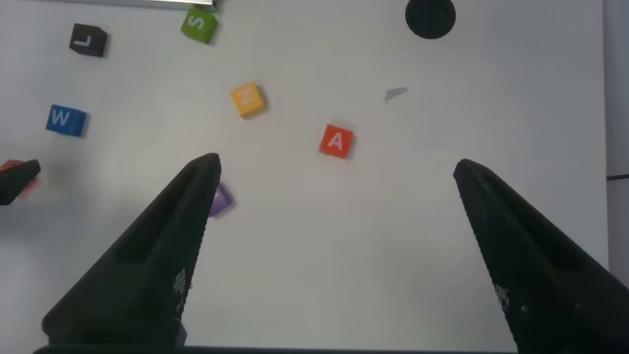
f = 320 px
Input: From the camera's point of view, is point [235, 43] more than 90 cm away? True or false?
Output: False.
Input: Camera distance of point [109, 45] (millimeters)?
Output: Close to 368 mm.
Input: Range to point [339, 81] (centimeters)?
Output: That's 36.5 cm.
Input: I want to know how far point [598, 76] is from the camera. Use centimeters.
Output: Close to 36.4 cm.
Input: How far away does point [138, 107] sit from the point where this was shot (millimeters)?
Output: Somewhere near 364 mm.
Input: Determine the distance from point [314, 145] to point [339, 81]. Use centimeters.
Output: Approximately 7.9 cm.
